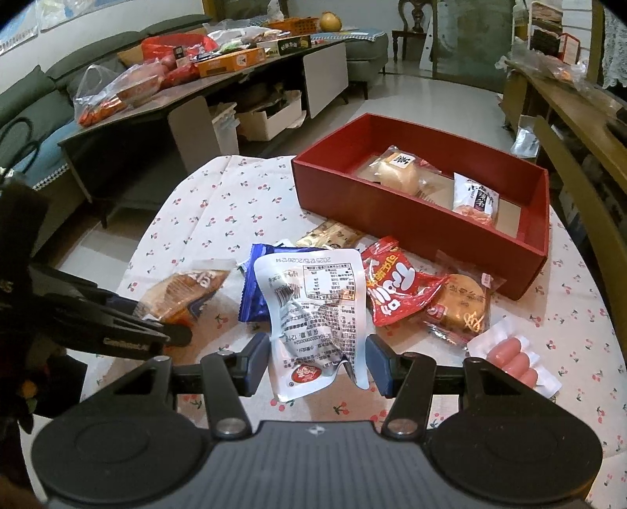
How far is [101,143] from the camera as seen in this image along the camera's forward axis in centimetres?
56.0

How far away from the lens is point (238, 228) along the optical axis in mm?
358

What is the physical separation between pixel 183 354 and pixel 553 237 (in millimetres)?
468

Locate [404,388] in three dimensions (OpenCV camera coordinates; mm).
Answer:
(24, 32, 73)

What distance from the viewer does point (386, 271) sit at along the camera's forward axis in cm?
26.6

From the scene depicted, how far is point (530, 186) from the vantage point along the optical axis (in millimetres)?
310

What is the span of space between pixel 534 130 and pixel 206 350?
36.01 inches

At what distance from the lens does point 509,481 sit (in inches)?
1.30

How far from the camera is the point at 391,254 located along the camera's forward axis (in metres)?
0.270

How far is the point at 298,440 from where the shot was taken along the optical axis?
52 millimetres

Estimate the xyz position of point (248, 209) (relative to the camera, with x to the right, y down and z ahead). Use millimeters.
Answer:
(-92, -86, 381)

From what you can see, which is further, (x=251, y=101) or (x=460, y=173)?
(x=251, y=101)

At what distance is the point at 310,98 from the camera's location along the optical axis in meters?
0.999

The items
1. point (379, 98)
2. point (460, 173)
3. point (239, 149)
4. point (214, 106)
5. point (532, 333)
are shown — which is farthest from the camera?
point (379, 98)

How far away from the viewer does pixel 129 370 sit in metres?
0.238

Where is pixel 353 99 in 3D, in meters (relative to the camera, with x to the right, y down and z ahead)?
(0.221, -1.037, 1.522)

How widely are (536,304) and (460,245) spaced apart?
0.113m

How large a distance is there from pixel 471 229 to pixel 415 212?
0.056 metres

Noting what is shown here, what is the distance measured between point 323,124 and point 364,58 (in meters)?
0.545

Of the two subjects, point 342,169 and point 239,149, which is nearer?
point 342,169

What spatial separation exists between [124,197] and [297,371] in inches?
33.64

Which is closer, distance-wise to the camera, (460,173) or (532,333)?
(532,333)

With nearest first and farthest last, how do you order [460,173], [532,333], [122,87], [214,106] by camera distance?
[532,333] → [460,173] → [122,87] → [214,106]
